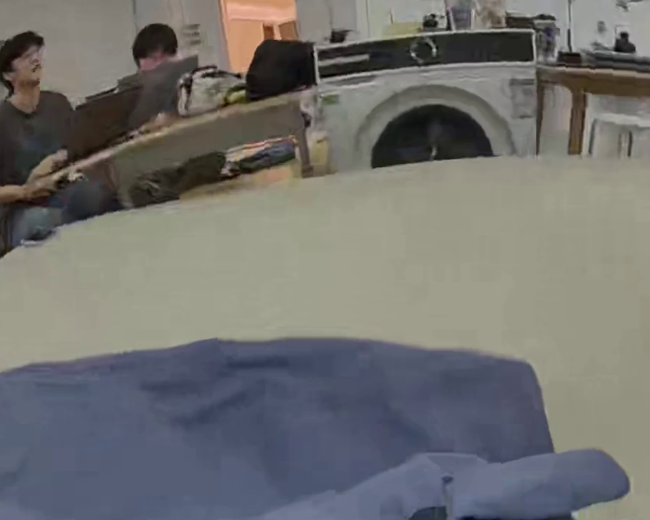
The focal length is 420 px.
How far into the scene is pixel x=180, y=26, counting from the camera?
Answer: Depth: 530.8 cm.
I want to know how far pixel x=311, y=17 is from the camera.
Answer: Estimated at 536.2 cm.
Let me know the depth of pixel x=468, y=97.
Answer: Estimated at 102.2 cm.
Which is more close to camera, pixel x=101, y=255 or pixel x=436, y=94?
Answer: Pixel x=101, y=255 is nearer.
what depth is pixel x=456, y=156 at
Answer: It's 113.7 cm away.
